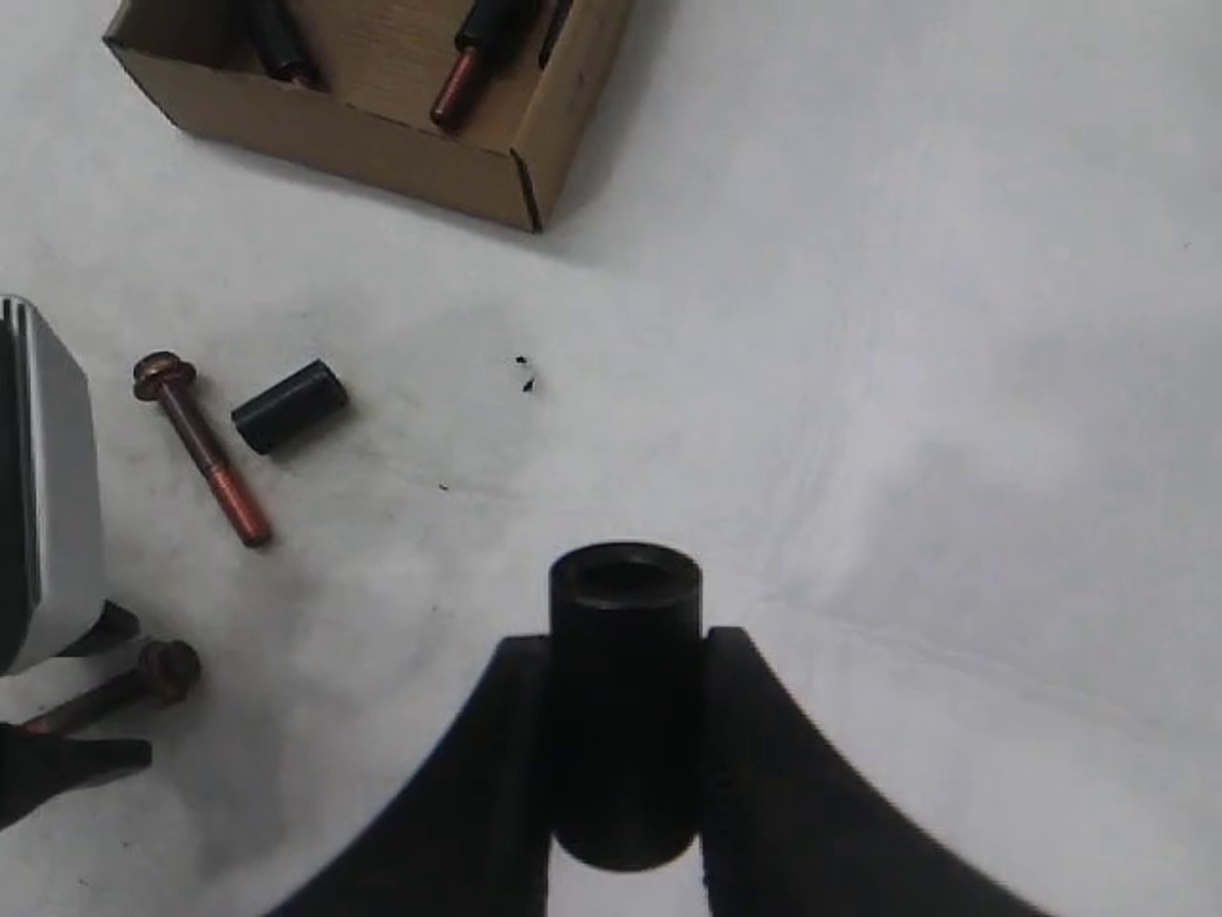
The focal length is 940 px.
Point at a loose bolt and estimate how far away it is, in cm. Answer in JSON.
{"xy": [199, 447], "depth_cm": 31.1}
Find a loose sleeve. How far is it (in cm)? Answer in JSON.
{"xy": [293, 405], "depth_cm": 31.2}
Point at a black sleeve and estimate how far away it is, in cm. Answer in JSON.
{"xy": [627, 763], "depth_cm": 10.2}
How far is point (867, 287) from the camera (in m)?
0.326
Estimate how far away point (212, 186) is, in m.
0.350
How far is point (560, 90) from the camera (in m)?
0.307
